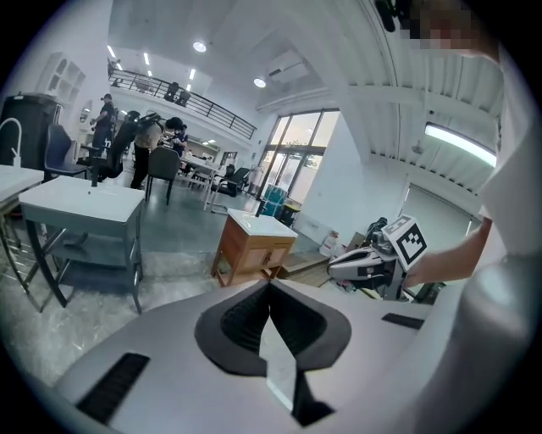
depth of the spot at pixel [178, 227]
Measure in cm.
128.1
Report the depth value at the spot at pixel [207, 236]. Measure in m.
1.403
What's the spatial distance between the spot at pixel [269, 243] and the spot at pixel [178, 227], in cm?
107.3
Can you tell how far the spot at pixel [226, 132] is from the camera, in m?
5.058
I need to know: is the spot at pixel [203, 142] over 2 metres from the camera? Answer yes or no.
yes
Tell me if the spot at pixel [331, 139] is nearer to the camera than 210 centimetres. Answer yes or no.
no
